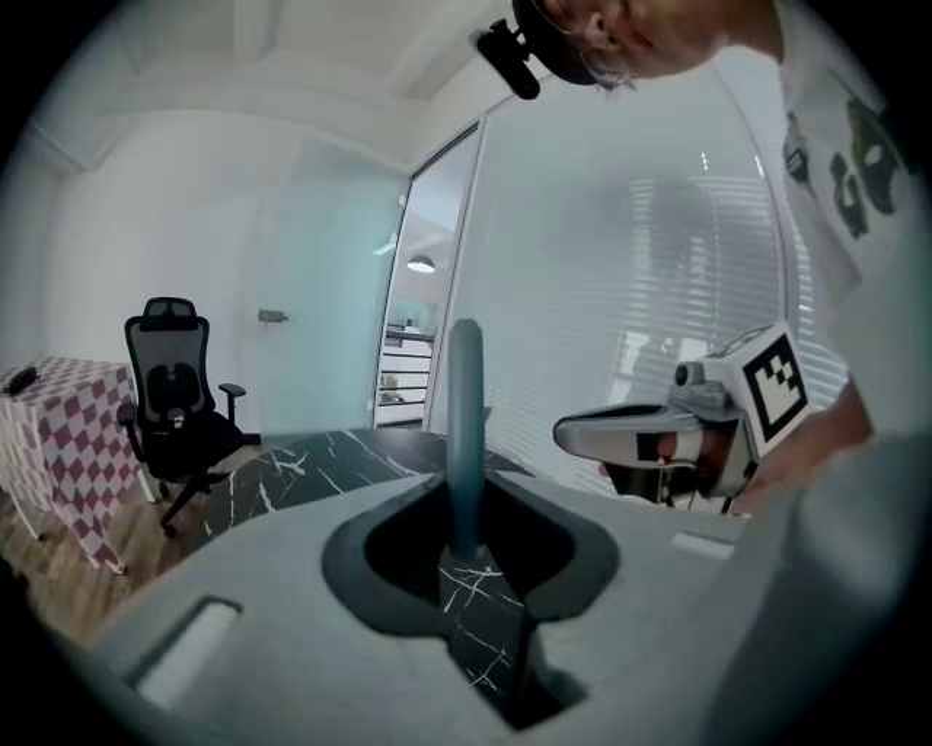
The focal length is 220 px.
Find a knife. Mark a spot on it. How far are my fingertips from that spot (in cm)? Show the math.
Where the fingertips would meet: at (481, 470), depth: about 11.0 cm
Knife: at (463, 408), depth: about 9.5 cm
Forward = object depth - fingertip depth = 9.5 - 11.0 = -1.5 cm
Right of the fingertips: about -0.9 cm
Down from the fingertips: about -3.6 cm
Straight-line distance = sqrt(forward^2 + right^2 + down^2) = sqrt((-1.5)^2 + (-0.9)^2 + (-3.6)^2) = 4.0 cm
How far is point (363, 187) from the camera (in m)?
1.308
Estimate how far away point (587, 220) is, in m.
0.519
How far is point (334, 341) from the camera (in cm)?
149.6
